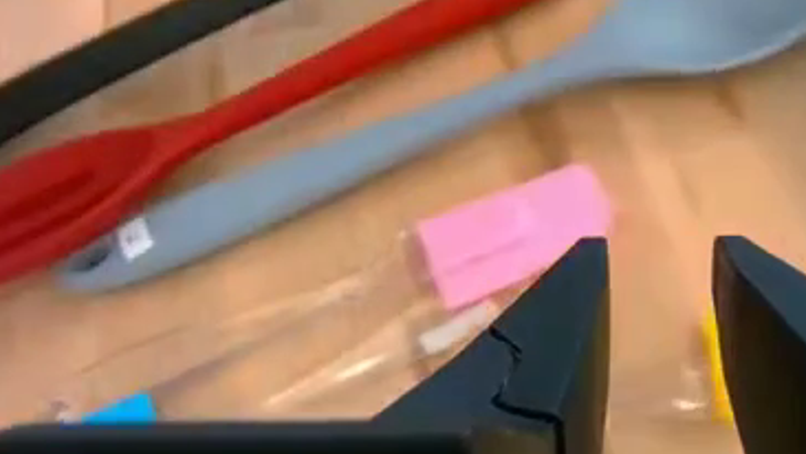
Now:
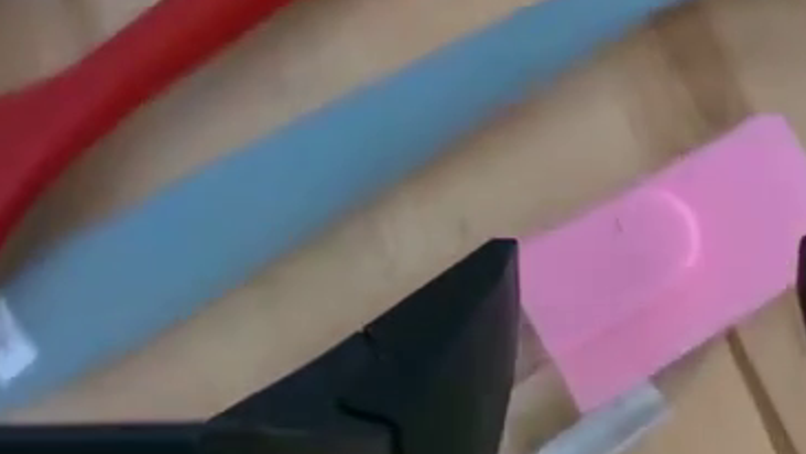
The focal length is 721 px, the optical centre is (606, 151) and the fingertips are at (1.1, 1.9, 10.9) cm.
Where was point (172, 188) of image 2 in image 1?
[249, 169]
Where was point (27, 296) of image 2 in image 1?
[155, 218]
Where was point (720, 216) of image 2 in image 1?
[544, 212]
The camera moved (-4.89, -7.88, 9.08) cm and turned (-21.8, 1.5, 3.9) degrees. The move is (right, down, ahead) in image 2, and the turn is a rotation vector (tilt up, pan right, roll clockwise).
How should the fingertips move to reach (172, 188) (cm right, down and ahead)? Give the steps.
Same point in image 1: (249, 169)
Lens distortion: small
Corrected for the turn = (249, 169) rotated by (21.8, -1.5, -3.9) degrees = (195, -90)
Parallax in y = -90 − 188 = -278 px
Pixels from centre = -90 − 151 = -241 px
Depth = (focal length × move down − pixels from centre × move ahead) ÷ parallax = (721 × (-7.88) − (-241) × 9.08) ÷ (-278) = (-5681.48 − (-2188.28)) ÷ (-278) = -3493.2 ÷ (-278) = 12.6 cm
Right of the camera = (x − centre x) × depth ÷ focal length = (172 − 606) × 12.6 ÷ 721 = -7.6 cm
Down from the camera = (y − centre y) × depth ÷ focal length = (188 − 151) × 12.6 ÷ 721 = 0.6 cm
From the fingertips = (right, down, depth) − fingertips = (-7.6, 0.6, 12.6) − (1.1, 1.9, 10.9) = (-8.7, -1.3, 1.7) cm
Is that point where the fingertips would close? no
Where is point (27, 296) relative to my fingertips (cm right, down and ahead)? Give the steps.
Same point in image 1: (155, 218)
Lens distortion: small
Corrected for the turn = (155, 218) rotated by (21.8, -1.5, -3.9) degrees = (110, -30)
Parallax in y = -30 − 296 = -326 px
Pixels from centre = -30 − 151 = -181 px
Depth = (focal length × move down − pixels from centre × move ahead) ÷ parallax = (721 × (-7.88) − (-181) × 9.08) ÷ (-326) = (-5681.48 − (-1643.48)) ÷ (-326) = -4038 ÷ (-326) = 12.4 cm
Right of the camera = (x − centre x) × depth ÷ focal length = (27 − 606) × 12.4 ÷ 721 = -10.0 cm
Down from the camera = (y − centre y) × depth ÷ focal length = (296 − 151) × 12.4 ÷ 721 = 2.5 cm
From the fingertips = (right, down, depth) − fingertips = (-10.0, 2.5, 12.4) − (1.1, 1.9, 10.9) = (-11.1, 0.6, 1.5) cm
Is that point where the fingertips would close? no
